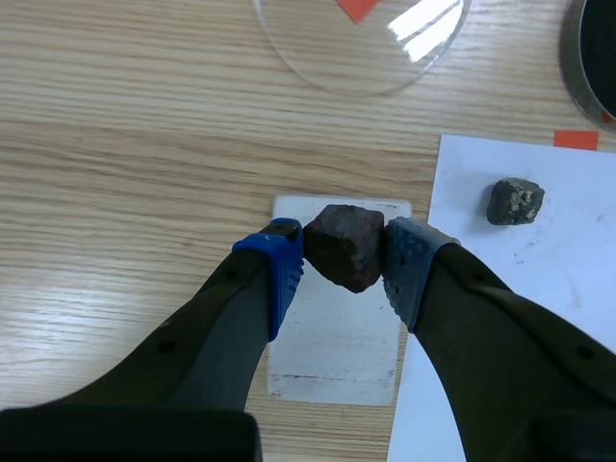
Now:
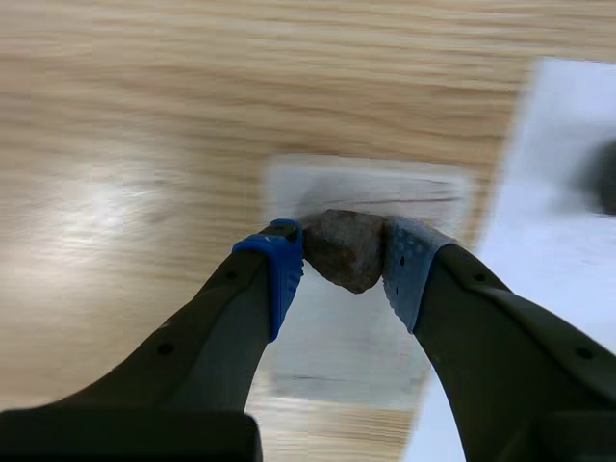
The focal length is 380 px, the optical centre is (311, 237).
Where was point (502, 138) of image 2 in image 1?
[431, 182]
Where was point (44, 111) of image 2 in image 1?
[120, 166]
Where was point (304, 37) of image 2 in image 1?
[303, 121]
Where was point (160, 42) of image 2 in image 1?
[210, 123]
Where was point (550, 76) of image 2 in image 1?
[452, 145]
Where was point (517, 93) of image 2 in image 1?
[436, 155]
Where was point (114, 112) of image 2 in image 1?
[170, 166]
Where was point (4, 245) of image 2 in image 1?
[56, 272]
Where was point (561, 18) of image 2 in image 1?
[452, 113]
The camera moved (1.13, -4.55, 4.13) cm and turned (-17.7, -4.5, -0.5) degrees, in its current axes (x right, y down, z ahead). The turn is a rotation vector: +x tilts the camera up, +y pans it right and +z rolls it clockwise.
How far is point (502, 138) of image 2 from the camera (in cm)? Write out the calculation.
Same point in image 1: (431, 182)
Lens distortion: small
Without the rotation = (431, 182) rotated by (17.7, 4.5, 0.5) degrees = (480, 50)
Shift in y = 50 - 138 = -88 px
Pixels from centre = 50 - 237 = -187 px
Depth = (focal length * move down - pixels from centre * move ahead) / shift = (380 * (-4.55) - (-187) * 4.13) / (-88) = (-1729 - (-772.31)) / (-88) = -956.69 / (-88) = 10.9 cm
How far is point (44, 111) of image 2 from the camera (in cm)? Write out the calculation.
Same point in image 1: (120, 166)
Lens distortion: small
Without the rotation = (120, 166) rotated by (17.7, 4.5, 0.5) degrees = (138, 36)
Shift in x = 138 - 44 = 94 px
Pixels from centre = 138 - 311 = -173 px
Depth = (focal length * move right - pixels from centre * move ahead) / shift = (380 * 1.13 - (-173) * 4.13) / 94 = (429.4 - (-714.49)) / 94 = 1143.89 / 94 = 12.2 cm
